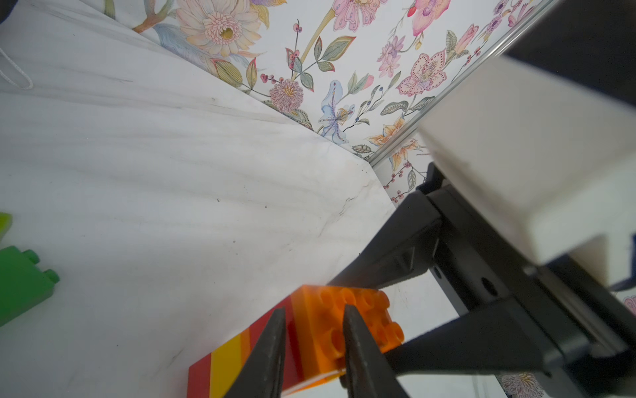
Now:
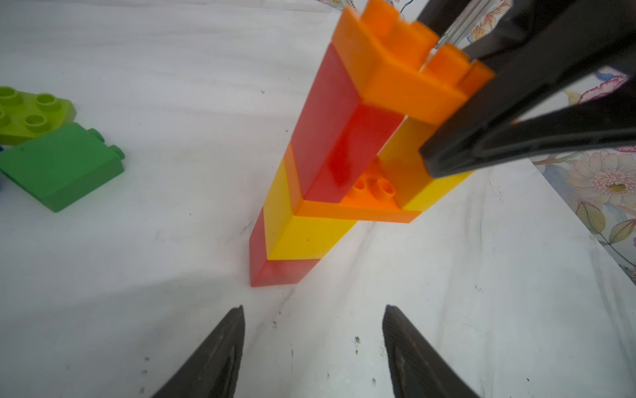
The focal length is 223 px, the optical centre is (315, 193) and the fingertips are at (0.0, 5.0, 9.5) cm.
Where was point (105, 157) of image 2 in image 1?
[38, 287]
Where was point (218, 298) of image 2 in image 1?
out of view
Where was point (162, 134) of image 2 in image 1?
[107, 249]
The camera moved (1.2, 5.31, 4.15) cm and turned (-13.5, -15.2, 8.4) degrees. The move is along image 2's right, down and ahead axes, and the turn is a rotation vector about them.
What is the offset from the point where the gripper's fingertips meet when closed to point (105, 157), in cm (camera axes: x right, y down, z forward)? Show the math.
Same point in image 1: (38, 287)
Lens distortion: small, but non-square pixels can throw off triangulation
Depth ~ 12.9 cm
Right of the camera = (x - centre x) * depth / focal length = (105 - 315) * 12.9 / 223 = -12.1 cm
Down from the camera = (y - centre y) * depth / focal length = (157 - 193) * 12.9 / 223 = -2.1 cm
Offset = (right, down, depth) - fingertips = (-12.1, -2.1, 12.9) - (0.0, 5.0, 9.5) = (-12.1, -7.1, 3.4) cm
If I closed now, would that point be between the fingertips? no
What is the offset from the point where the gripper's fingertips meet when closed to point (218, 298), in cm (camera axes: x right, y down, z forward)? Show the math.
Same point in image 1: out of view, so can't triangulate
Depth ~ 13.1 cm
Right of the camera ~ -5.7 cm
Down from the camera ~ 5.7 cm
Offset = (right, down, depth) - fingertips = (-5.7, 5.7, 13.1) - (0.0, 5.0, 9.5) = (-5.7, 0.7, 3.6) cm
If I closed now, would that point be between the fingertips? no
